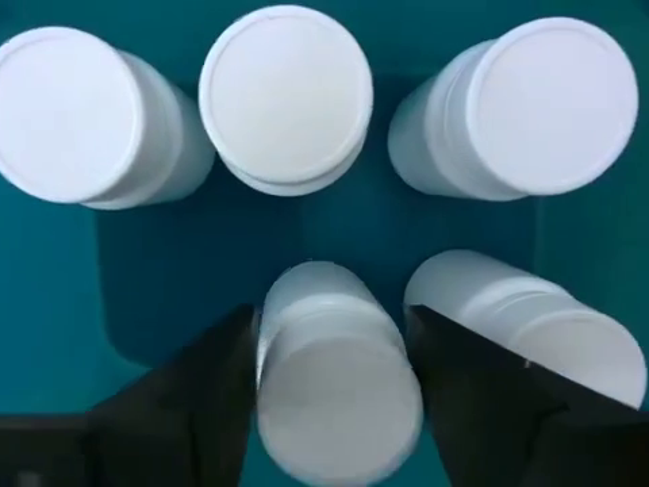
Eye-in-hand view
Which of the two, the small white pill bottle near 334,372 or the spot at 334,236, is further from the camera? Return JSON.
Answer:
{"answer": "spot at 334,236"}
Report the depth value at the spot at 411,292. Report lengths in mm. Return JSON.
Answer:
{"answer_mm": 160}
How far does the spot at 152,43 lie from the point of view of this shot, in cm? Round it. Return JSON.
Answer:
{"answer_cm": 15}
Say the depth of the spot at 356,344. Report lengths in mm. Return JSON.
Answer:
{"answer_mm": 92}
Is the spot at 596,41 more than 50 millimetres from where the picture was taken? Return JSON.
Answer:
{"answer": true}
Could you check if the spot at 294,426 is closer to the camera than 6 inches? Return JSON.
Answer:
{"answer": true}
